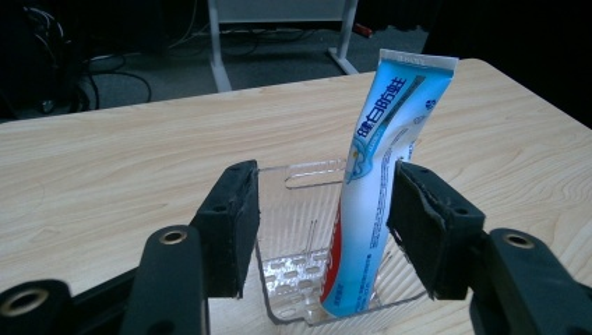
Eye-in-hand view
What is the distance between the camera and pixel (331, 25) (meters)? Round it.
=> 1.98 meters.
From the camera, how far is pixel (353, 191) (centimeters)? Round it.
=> 19 centimeters.
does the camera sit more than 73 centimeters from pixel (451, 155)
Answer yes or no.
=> No.
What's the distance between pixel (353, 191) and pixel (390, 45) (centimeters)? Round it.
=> 217 centimeters.
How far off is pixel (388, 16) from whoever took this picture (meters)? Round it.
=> 2.13 meters.
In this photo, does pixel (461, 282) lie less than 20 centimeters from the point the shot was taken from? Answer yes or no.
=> Yes.
